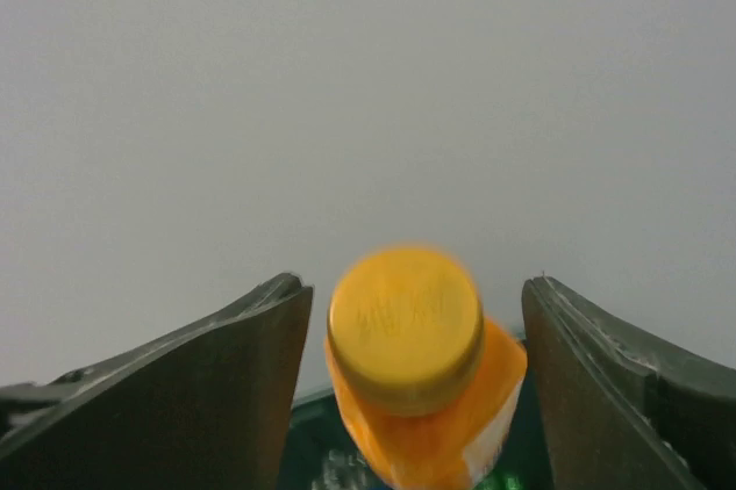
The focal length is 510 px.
How much space is there between your fingertips and the bottle near x=426, y=362 (centimetres)? Answer: roughly 2.8 cm
